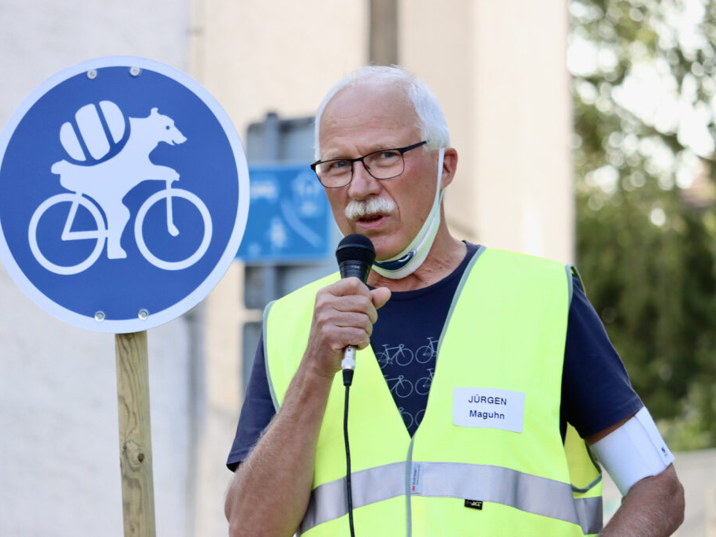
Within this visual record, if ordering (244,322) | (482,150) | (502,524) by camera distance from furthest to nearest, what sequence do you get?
1. (482,150)
2. (244,322)
3. (502,524)

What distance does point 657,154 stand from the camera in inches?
1350

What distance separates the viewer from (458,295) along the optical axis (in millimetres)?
5246

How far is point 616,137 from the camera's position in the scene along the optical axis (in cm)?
3513

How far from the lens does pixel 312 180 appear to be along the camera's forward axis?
31.0 feet

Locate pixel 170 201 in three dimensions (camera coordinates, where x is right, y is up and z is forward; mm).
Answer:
(-444, 159, 5219)

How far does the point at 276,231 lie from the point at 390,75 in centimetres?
418

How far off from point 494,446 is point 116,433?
557 cm

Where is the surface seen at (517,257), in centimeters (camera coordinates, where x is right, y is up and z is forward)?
(40, 3, 548)

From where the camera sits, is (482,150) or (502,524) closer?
(502,524)

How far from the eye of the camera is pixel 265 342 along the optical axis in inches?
213

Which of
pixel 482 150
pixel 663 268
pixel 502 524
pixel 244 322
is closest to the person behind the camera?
pixel 502 524

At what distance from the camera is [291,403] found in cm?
484

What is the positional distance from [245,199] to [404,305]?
1.50ft

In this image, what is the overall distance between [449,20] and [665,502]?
11.0m

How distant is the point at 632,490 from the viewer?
4.87m

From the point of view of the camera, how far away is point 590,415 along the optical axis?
4.86 m

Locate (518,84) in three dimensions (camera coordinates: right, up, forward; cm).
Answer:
(141, 161, 1928)

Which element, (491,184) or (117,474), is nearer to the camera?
(117,474)

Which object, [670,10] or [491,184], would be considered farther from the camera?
[670,10]

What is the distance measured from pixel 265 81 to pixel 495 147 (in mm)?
6269

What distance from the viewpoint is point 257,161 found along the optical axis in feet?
33.0

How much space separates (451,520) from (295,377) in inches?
18.6
